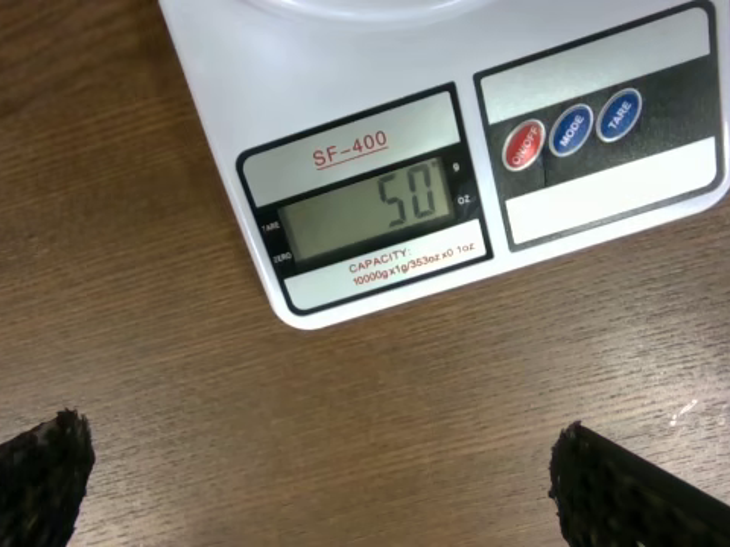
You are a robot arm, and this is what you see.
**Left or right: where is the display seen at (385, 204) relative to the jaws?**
Right for the display seen at (385, 204).

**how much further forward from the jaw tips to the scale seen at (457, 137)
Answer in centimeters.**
8.0 centimeters forward.

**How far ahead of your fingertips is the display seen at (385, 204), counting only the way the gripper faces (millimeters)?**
77 millimeters forward.

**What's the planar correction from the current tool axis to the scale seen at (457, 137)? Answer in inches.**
The alignment correction needed for the scale seen at (457, 137) in the gripper's frame is 1.5 inches right and 1.7 inches up.

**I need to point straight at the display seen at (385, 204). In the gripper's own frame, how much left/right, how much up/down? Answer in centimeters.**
The gripper should go 1.8 centimeters right and 2.4 centimeters up.

